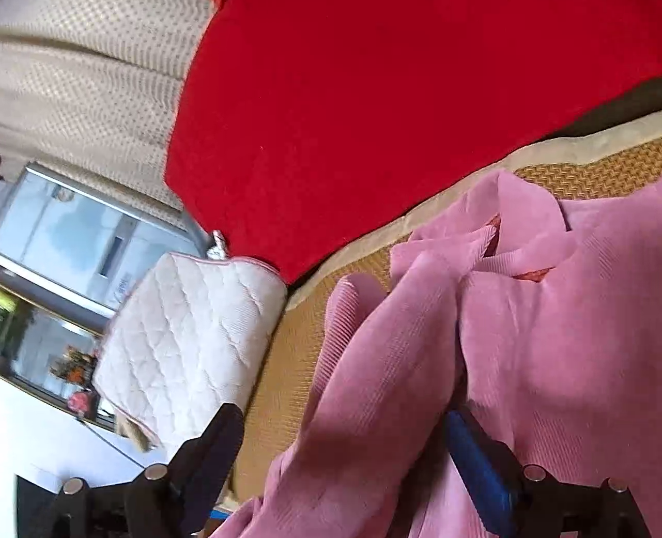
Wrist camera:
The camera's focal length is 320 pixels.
What distance separates the spot at pixel (102, 367) from the camera in cm? -> 80.4
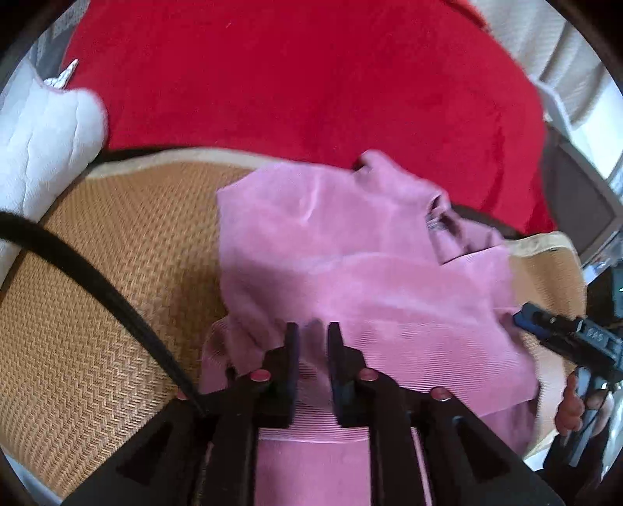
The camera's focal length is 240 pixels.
What distance separates the spot at pixel (482, 95) from the camera in cm? -> 26.4
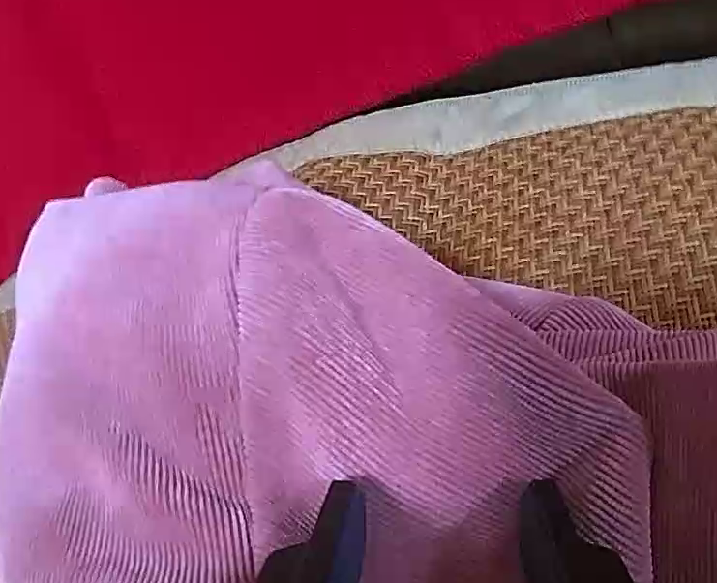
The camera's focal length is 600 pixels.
What distance separates the spot at pixel (353, 143) from the camera in cm? -> 27.6
